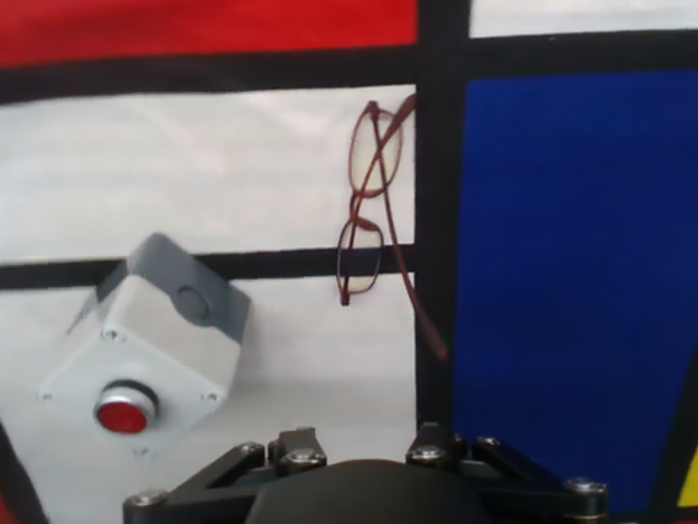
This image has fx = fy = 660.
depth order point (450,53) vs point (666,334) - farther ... point (666,334)
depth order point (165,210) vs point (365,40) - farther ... point (165,210)
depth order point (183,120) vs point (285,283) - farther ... point (285,283)
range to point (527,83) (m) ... 0.327
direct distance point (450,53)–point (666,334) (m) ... 0.240
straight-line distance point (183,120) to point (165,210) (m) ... 0.058
